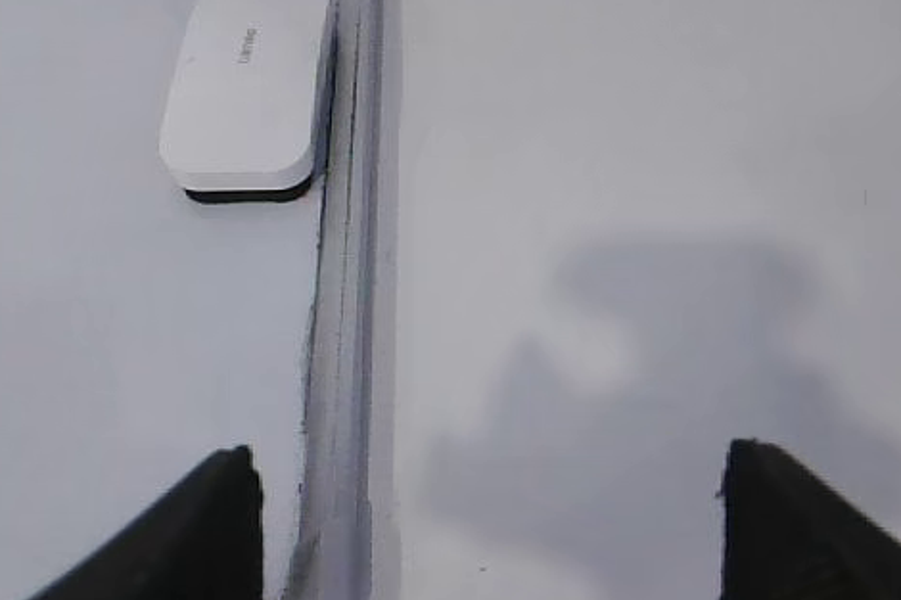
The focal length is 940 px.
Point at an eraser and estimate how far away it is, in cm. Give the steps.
Position in the image: (250, 83)
Endpoints: (175, 71), (325, 90)
Apparent size = sqrt((325 - 175)^2 + (90 - 71)^2) = 151 px
Actual size: about 6.4 cm
Distance = focal length * actual size / apparent size = 940 * 6.4 / 151 = 39.8 cm
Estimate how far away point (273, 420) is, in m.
0.339
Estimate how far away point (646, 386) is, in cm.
35.4
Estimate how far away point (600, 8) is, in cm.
48.6
